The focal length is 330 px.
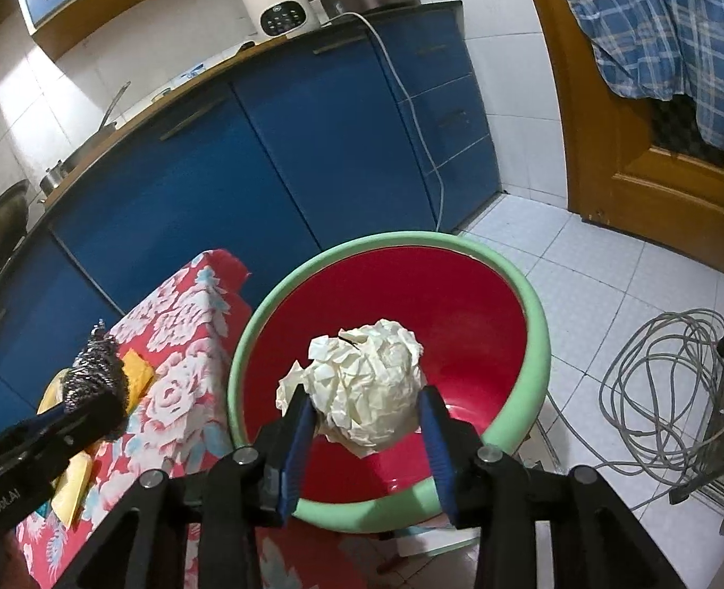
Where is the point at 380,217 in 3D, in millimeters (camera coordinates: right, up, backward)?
(51, 212, -882)

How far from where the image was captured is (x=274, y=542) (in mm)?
149

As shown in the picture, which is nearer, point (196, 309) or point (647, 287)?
point (196, 309)

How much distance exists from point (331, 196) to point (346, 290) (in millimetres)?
508

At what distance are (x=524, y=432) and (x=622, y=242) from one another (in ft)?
3.366

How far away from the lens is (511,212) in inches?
43.09

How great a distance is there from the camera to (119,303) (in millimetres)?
553

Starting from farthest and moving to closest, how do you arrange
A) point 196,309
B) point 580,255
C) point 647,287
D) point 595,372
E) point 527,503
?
point 580,255, point 647,287, point 595,372, point 196,309, point 527,503

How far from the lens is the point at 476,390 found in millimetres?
380

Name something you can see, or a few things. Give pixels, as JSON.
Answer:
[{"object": "coiled grey cable", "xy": [663, 378]}]

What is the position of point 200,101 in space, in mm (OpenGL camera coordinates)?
(-321, 387, -508)

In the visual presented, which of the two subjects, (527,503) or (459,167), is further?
(459,167)

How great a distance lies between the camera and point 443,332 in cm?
34.4

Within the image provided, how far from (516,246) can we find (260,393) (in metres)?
0.950

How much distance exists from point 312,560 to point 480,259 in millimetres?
252

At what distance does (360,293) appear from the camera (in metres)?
0.331

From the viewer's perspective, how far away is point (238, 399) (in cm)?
23.8

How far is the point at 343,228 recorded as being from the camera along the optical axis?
827 mm
